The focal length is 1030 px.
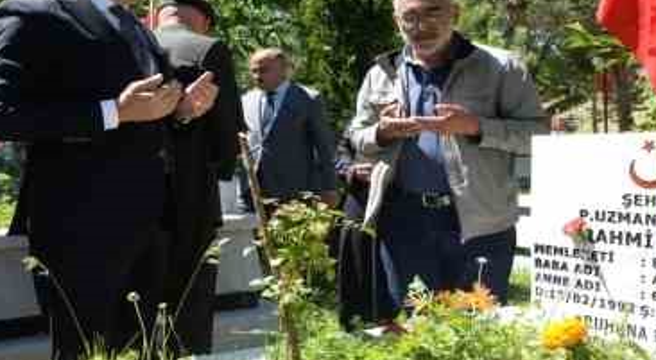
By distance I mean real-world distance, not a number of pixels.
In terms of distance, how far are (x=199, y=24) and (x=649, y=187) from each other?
2234 millimetres

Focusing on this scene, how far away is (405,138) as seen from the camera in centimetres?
408

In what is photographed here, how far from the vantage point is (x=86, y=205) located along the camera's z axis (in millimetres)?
3169

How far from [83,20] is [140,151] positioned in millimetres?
458

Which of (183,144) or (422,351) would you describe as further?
(183,144)

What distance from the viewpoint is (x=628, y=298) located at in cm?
303

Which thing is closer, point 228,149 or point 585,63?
point 228,149

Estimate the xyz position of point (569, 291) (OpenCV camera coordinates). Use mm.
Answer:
(738, 341, 3194)

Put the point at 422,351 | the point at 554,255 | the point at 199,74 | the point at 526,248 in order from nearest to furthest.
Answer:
the point at 422,351, the point at 554,255, the point at 199,74, the point at 526,248

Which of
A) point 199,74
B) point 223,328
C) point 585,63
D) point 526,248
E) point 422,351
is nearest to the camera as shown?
point 422,351

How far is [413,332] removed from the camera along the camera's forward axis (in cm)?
273

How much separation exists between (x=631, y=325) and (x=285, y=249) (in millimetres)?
1120

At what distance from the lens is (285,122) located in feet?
21.1

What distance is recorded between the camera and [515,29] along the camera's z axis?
26.4 m

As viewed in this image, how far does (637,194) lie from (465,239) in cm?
100

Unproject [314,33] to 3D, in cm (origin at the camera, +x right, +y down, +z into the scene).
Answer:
(-11, -124, 862)

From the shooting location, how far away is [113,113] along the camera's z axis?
313 cm

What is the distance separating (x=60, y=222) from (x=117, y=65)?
546 mm

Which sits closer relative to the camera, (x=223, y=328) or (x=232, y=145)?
(x=232, y=145)

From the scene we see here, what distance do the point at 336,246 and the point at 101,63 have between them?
3.51m

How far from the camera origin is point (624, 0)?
2.71 meters

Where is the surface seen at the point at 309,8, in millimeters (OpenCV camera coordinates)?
(-160, -1447, 8609)

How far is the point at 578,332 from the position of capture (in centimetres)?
259
